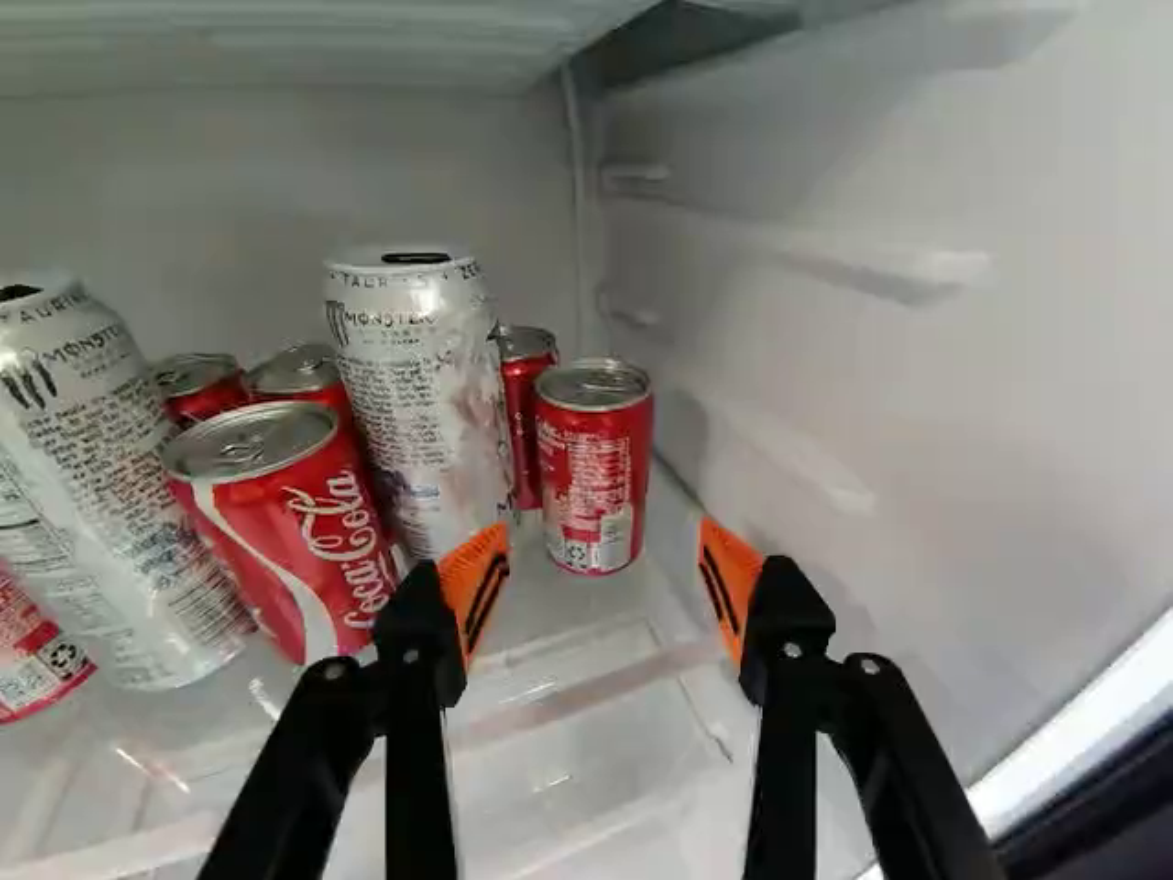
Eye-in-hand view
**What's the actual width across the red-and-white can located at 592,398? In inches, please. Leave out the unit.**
2.0

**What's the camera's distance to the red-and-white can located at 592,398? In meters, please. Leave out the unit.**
0.194

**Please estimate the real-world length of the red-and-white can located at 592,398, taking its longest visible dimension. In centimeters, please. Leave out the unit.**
11.3

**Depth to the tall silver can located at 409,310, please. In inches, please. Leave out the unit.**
6.2

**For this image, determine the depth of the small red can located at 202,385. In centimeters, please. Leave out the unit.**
17.4

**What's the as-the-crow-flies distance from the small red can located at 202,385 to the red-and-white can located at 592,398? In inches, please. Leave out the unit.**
6.3

